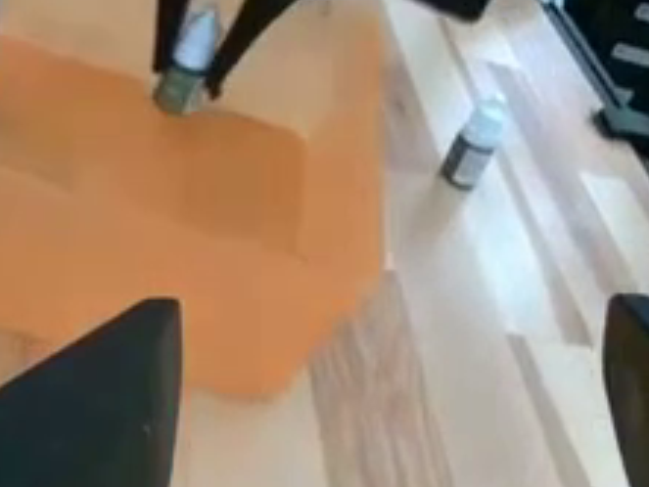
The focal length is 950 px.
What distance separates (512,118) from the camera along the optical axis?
57.0cm

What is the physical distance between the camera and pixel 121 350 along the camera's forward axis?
90mm

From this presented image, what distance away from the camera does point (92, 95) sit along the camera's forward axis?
437 millimetres

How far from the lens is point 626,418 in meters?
0.100

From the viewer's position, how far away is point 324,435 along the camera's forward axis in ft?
1.112

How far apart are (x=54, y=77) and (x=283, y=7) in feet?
0.420

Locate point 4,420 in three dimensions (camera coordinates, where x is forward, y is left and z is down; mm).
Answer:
(75, 25, 14)

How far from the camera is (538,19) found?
70.9 cm

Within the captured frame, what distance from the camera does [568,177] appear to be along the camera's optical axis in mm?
545

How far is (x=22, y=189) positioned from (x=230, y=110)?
0.671 ft

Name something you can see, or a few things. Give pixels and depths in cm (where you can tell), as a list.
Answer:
- tray (74, 186)
- held bottle (189, 66): 38.5 cm

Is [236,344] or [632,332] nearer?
[632,332]

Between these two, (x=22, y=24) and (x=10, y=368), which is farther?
(x=22, y=24)

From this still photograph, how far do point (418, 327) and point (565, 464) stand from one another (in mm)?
79

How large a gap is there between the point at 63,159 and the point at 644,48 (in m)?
0.659

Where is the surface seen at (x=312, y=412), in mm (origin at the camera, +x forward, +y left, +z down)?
(346, 4, 60)

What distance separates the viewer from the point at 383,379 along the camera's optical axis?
14.64 inches

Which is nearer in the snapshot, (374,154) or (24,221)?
(24,221)
